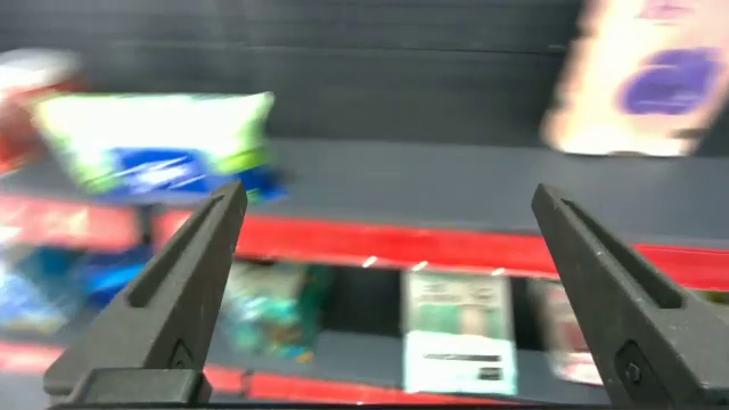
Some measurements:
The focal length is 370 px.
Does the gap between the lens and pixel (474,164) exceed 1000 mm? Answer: nope
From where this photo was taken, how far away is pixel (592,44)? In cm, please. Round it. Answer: 38
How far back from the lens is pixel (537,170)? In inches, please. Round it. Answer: 16
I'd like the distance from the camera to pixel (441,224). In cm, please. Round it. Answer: 36
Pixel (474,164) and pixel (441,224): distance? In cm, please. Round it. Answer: 11
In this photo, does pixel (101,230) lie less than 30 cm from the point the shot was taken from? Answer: nope
